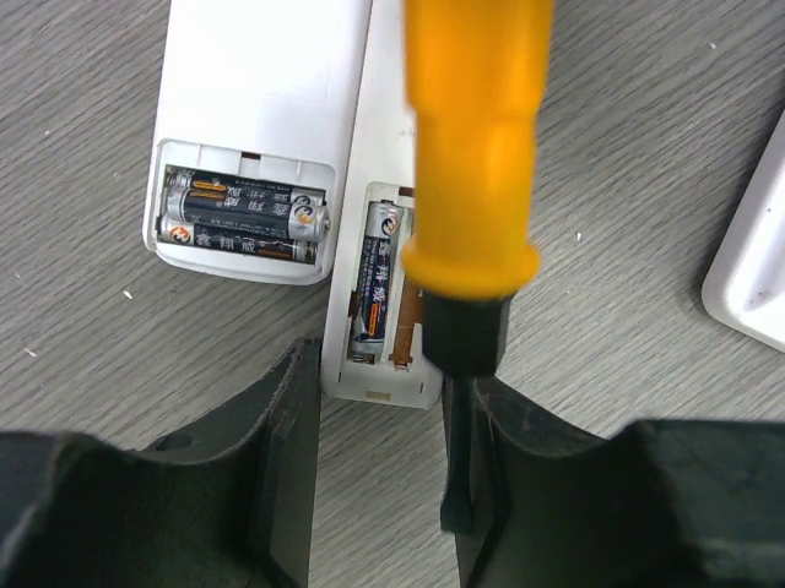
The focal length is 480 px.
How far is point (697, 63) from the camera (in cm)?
15.6
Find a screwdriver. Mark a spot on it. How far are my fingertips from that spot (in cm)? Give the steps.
Where the fingertips would meet: at (382, 355), depth ≈ 14.9 cm
Screwdriver: at (475, 52), depth ≈ 5.3 cm
Forward = object depth - fingertip depth = 5.3 - 14.9 = -9.6 cm
Right of the fingertips ≈ 1.2 cm
Down from the fingertips ≈ -4.5 cm
Total distance = √(forward² + right² + down²) = √((-9.6)² + 1.2² + (-4.5)²) = 10.7 cm
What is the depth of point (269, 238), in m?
0.134
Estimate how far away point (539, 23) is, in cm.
5.2
